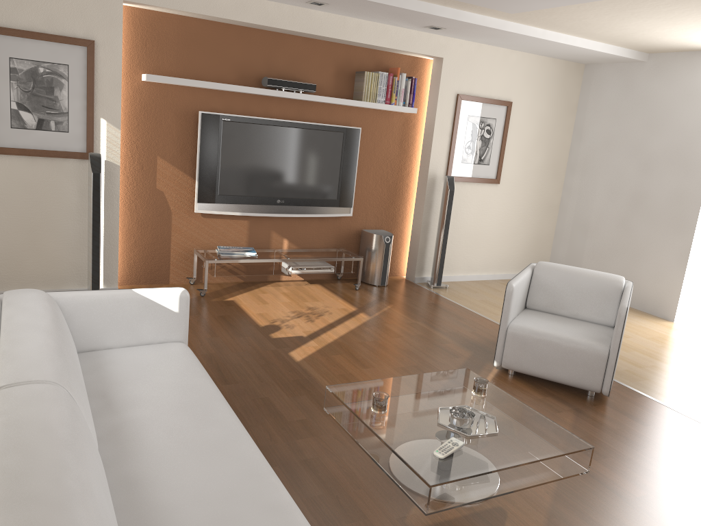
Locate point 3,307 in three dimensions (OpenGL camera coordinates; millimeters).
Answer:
(-1448, -184, -2531)

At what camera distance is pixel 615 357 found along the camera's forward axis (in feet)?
12.5

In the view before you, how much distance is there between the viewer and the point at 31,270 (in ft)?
15.5

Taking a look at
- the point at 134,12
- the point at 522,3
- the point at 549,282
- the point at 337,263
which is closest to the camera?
the point at 522,3

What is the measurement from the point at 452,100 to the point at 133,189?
323cm

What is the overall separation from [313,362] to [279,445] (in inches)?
43.4

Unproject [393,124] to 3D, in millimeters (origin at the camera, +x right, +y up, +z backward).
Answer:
(438, 1419, -6212)

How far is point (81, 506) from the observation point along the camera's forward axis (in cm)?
137

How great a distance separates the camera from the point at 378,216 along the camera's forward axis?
6.40m

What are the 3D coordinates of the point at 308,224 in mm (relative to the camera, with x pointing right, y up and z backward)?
(-419, 385, -6039)

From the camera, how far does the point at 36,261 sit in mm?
4733

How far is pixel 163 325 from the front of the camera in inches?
124

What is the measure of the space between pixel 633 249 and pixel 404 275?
7.97 ft

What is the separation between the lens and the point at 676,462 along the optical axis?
3.26 meters

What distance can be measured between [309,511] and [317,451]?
19.0 inches

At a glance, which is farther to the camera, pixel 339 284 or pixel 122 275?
pixel 339 284

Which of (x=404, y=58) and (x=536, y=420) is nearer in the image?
(x=536, y=420)

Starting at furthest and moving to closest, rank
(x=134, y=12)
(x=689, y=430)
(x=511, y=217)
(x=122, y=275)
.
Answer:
(x=511, y=217), (x=122, y=275), (x=134, y=12), (x=689, y=430)

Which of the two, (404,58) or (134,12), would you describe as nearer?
(134,12)

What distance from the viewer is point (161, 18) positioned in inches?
195

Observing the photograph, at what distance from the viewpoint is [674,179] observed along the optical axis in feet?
19.7

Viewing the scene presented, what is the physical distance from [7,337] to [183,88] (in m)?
3.45

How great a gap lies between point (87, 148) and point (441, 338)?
10.3ft
